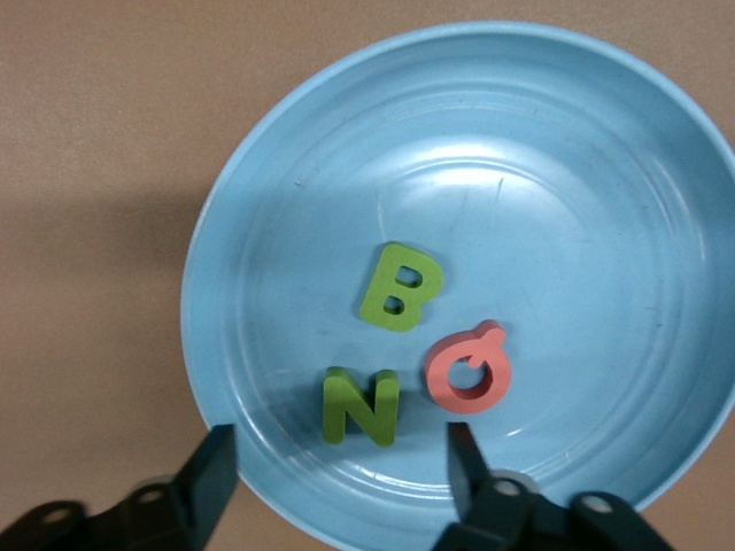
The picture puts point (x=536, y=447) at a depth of 0.184 meters.
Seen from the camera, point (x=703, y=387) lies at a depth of 0.163 meters.
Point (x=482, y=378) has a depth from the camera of 0.176 meters.
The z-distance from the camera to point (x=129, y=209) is 0.165 meters.
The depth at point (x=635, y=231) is 0.162 meters.
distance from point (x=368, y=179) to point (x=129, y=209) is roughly 0.090 meters
